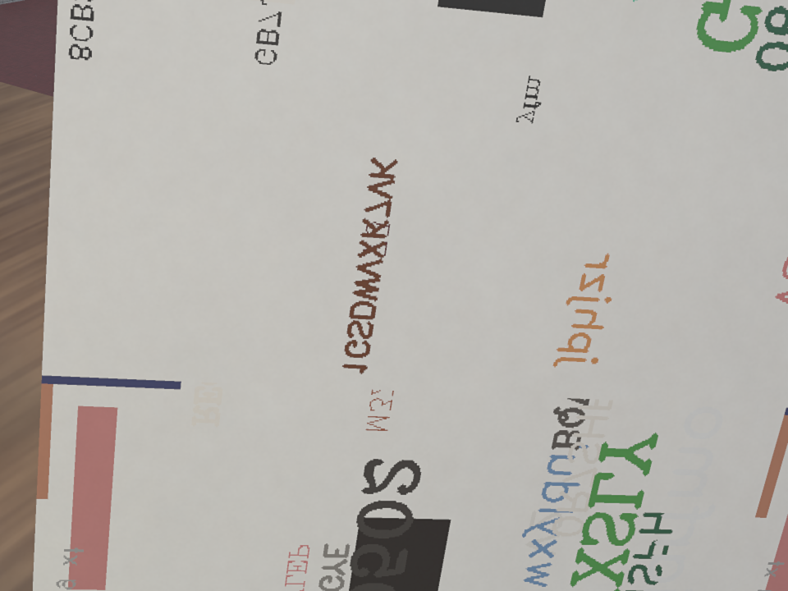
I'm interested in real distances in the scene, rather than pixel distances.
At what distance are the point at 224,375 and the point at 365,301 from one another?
2.5 cm

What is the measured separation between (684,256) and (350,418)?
59 millimetres

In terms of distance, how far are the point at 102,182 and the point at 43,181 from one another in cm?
40.2

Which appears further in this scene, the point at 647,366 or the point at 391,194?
the point at 647,366

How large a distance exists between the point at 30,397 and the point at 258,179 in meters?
0.243

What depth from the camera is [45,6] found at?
4108 millimetres

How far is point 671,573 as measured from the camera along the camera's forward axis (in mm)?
253

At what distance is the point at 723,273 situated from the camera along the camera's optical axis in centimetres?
22.9

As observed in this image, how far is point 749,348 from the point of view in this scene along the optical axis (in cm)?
23.6

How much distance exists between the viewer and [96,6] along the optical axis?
0.194 metres

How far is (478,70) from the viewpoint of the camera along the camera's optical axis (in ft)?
0.681

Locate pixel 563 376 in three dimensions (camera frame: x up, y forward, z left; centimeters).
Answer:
(-1.3, 23.2, -2.8)

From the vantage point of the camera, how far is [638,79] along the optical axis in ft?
0.696

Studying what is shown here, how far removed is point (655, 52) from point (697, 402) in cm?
6.2

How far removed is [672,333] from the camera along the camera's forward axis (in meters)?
0.232

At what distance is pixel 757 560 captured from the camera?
0.255 m

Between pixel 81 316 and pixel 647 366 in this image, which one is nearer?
pixel 81 316

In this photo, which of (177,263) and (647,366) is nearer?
(177,263)

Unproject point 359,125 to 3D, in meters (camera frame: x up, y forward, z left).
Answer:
(0.025, 0.208, 0.005)

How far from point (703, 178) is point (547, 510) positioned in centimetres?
6.3

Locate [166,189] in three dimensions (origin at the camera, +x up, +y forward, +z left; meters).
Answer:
(0.015, 0.207, 0.033)
